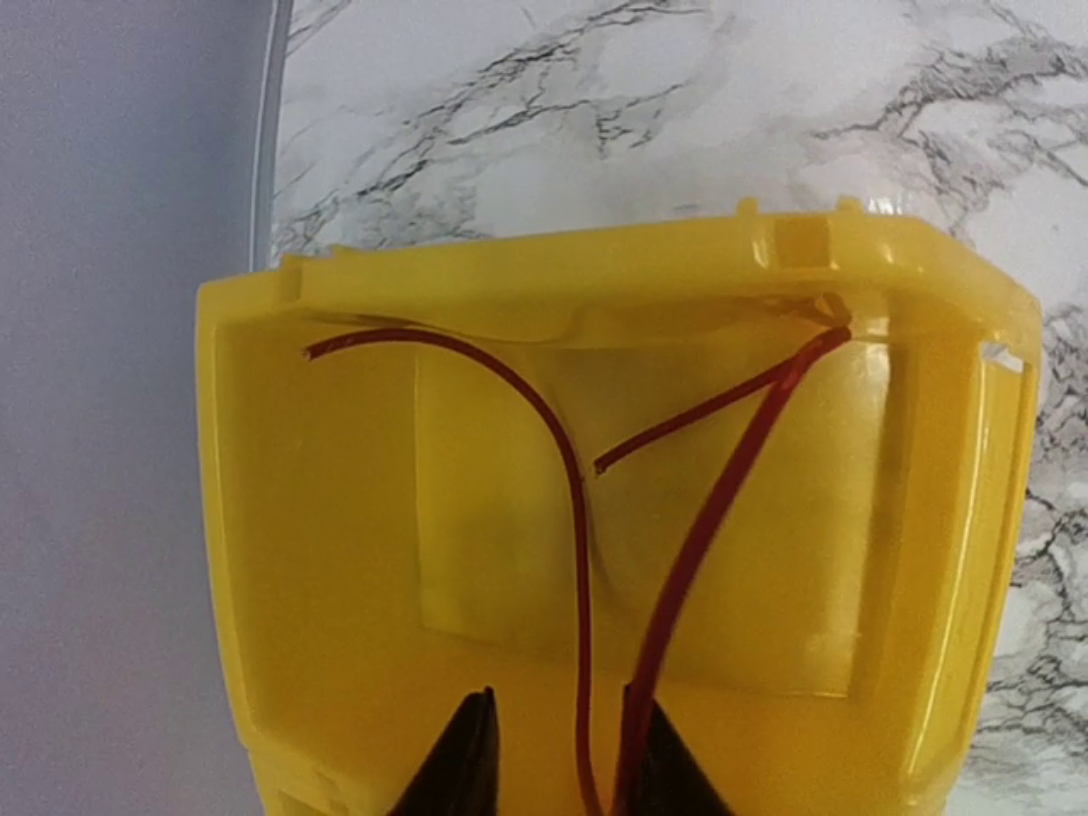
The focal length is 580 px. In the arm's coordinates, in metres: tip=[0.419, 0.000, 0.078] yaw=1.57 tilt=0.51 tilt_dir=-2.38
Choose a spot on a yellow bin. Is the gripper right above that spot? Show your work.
Yellow bin: at (595, 272)
Spot straight below the gripper: (647, 589)
Gap right in the picture ≈ 0.009 m (as if seen from straight overhead; perspective puts the point's pixel left of the landing spot)
Gap up in the picture ≈ 0.074 m
Picture right, in the arm's axes = (cos(yaw), sin(yaw)) = (cos(1.57), sin(1.57)) = (0.001, 1.000)
Picture up, in the arm's axes = (-sin(yaw), cos(yaw)) = (-1.000, 0.001)
Move = gap right × picture right + gap up × picture up = 0.009 × (0.001, 1.000) + 0.074 × (-1.000, 0.001) = (-0.074, 0.009) m
Goal = tip + move = (0.419, 0.000) + (-0.074, 0.009) = (0.345, 0.009) m
Distance to move = √((-0.074)² + 0.009²) = 0.075 m
Lined up (within 0.02 m)? 0.075 ≥ 0.02, so no
